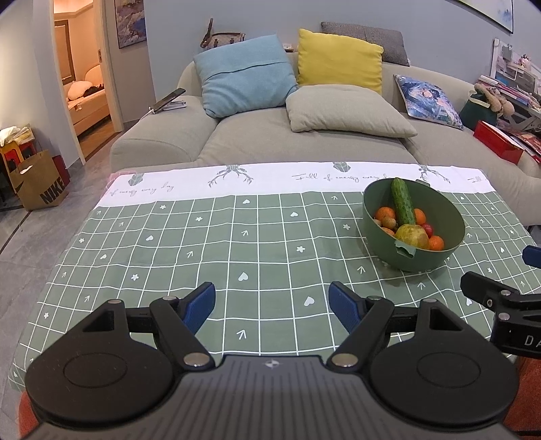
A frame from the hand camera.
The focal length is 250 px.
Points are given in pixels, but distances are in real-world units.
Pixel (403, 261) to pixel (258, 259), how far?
Approximately 23.3 cm.

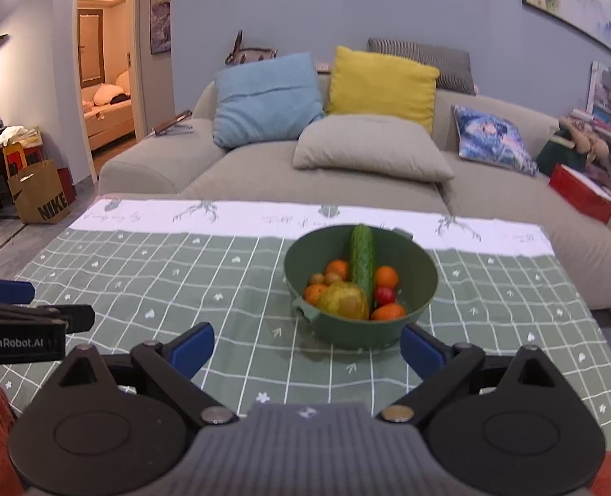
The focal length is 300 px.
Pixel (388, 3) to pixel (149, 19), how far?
Approximately 226.1 cm.

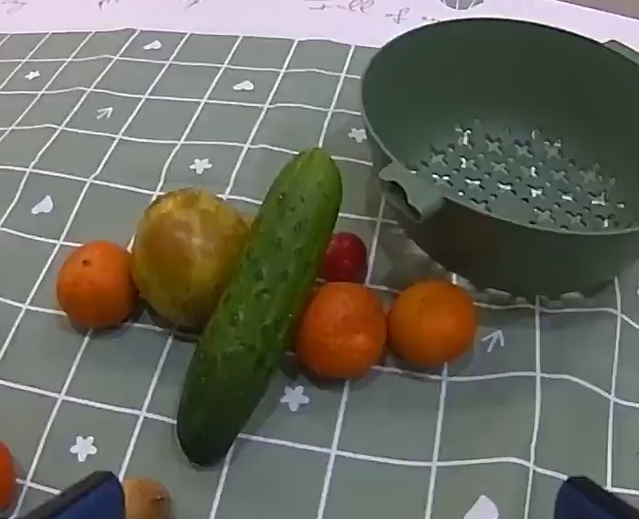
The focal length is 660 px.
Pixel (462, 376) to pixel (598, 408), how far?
Approximately 7.3 cm.

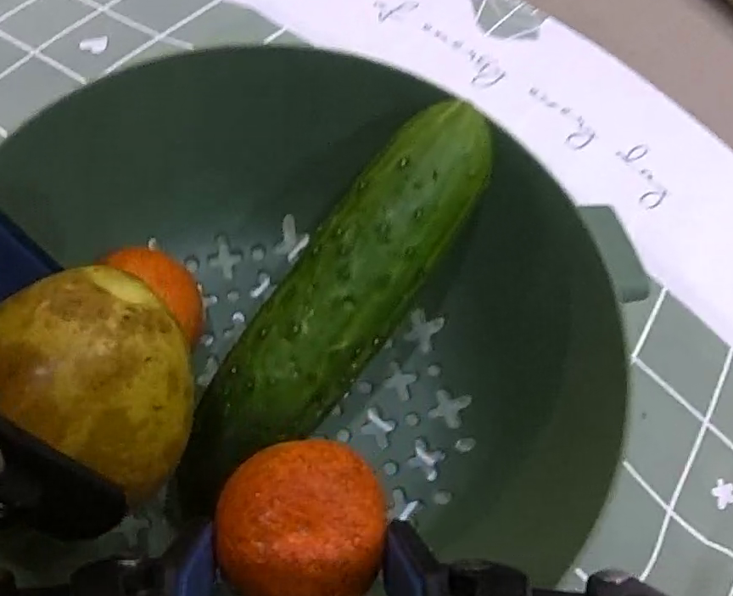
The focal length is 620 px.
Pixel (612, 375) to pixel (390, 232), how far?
Approximately 7.4 cm.

